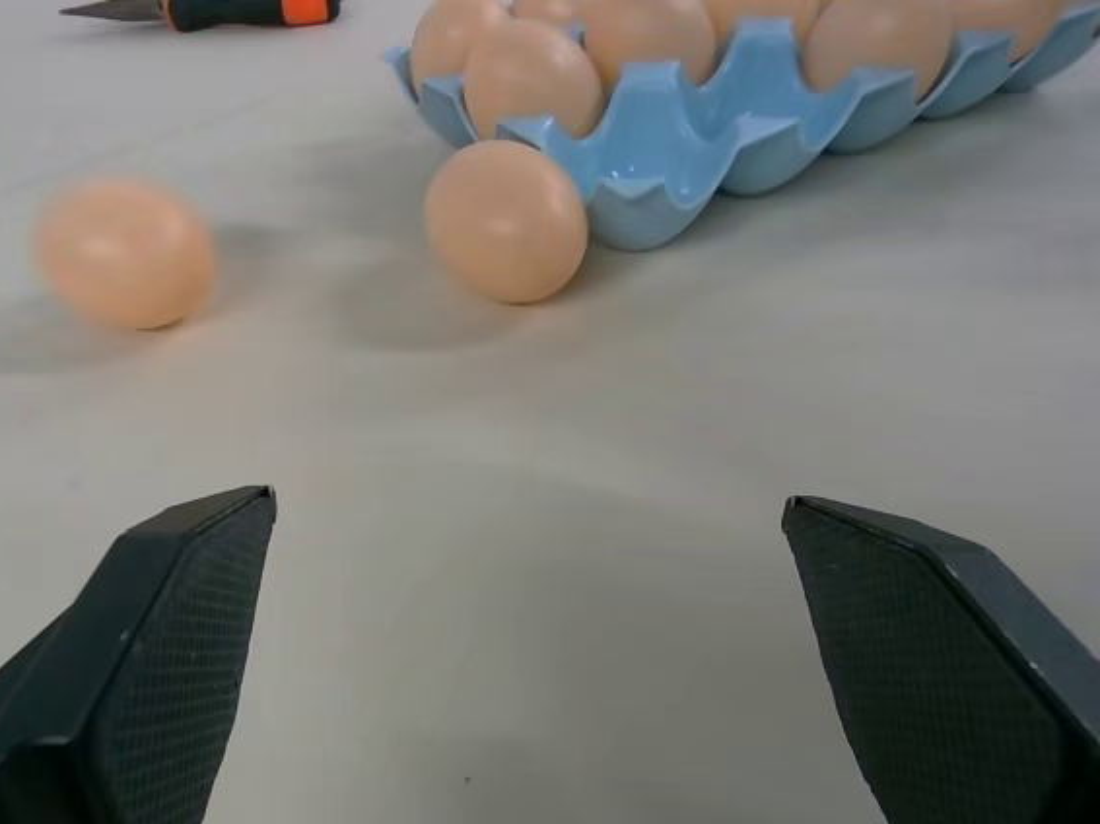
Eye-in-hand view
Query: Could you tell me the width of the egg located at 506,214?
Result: About 44mm.
